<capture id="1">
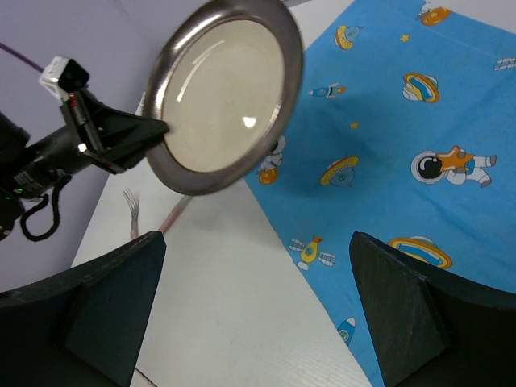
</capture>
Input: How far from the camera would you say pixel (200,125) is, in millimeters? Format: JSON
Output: {"estimate_mm": 373}
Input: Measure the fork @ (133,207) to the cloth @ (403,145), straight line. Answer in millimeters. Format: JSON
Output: {"estimate_mm": 538}
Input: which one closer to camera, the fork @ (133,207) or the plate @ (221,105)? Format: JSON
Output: {"estimate": "plate"}
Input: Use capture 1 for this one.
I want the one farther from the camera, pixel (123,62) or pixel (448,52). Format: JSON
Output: {"estimate": "pixel (123,62)"}
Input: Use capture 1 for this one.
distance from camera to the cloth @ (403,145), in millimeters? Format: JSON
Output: {"estimate_mm": 374}
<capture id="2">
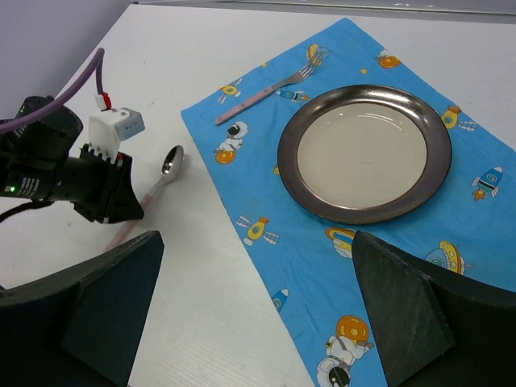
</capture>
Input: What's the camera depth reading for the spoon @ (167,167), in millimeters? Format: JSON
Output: {"estimate_mm": 519}
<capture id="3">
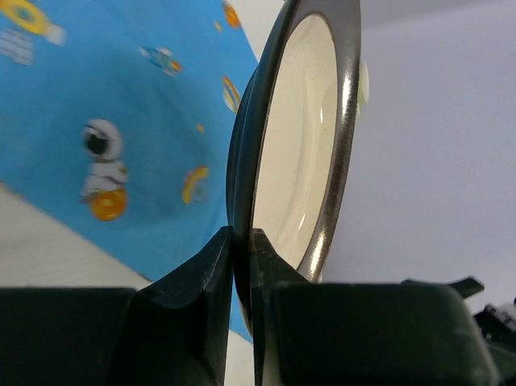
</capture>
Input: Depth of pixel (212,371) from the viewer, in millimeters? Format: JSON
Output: {"estimate_mm": 85}
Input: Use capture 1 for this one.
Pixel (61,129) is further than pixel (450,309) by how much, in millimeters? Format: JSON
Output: {"estimate_mm": 316}
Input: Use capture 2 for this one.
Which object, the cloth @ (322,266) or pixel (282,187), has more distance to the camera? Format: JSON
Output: {"estimate": "pixel (282,187)"}
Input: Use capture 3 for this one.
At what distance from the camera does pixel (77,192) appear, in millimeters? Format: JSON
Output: {"estimate_mm": 244}
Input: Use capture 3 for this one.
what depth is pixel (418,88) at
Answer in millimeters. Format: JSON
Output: {"estimate_mm": 718}
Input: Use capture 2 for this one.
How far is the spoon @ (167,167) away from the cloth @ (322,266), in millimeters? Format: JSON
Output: {"estimate_mm": 291}
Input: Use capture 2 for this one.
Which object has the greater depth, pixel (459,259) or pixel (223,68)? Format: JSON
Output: {"estimate": "pixel (223,68)"}
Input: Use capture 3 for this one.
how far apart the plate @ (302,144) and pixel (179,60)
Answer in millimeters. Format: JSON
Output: {"estimate_mm": 190}
